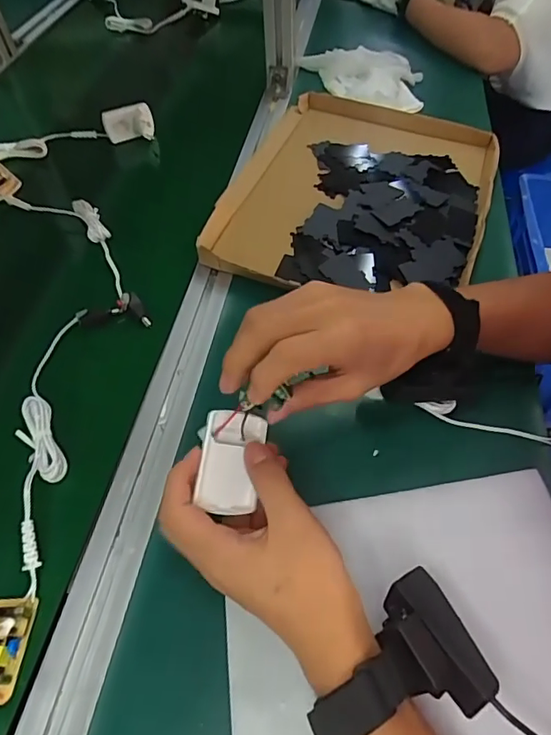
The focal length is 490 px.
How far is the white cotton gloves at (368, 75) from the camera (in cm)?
70.5
